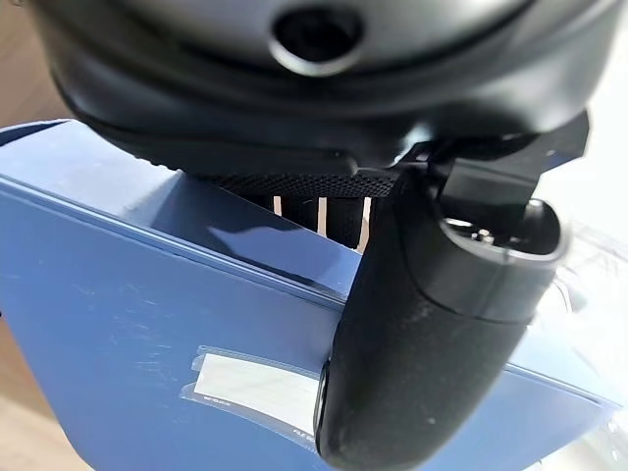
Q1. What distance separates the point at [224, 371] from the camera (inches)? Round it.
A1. ~4 in

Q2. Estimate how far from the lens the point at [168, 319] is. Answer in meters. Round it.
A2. ~0.10 m

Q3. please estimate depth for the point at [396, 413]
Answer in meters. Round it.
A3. ~0.08 m

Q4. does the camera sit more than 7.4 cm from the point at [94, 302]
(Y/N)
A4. Y

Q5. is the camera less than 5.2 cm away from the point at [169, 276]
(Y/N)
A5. N

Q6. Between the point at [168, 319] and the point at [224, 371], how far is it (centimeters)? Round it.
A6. ~3 cm

